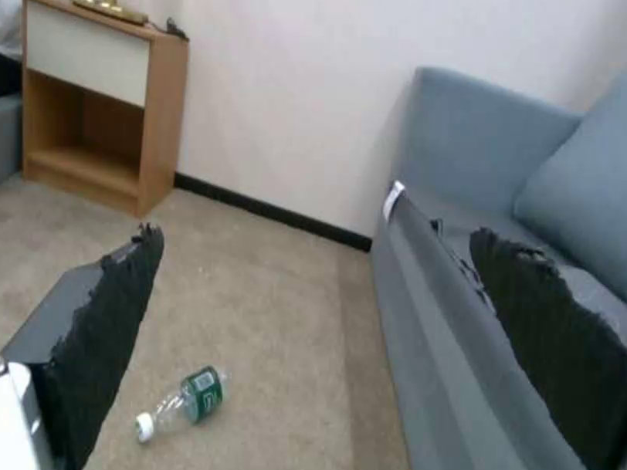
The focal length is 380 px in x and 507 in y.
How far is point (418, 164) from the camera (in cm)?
127.7
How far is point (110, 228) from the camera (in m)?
1.126
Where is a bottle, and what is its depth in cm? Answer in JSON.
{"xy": [191, 404], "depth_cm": 66.2}
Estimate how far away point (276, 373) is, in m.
0.843
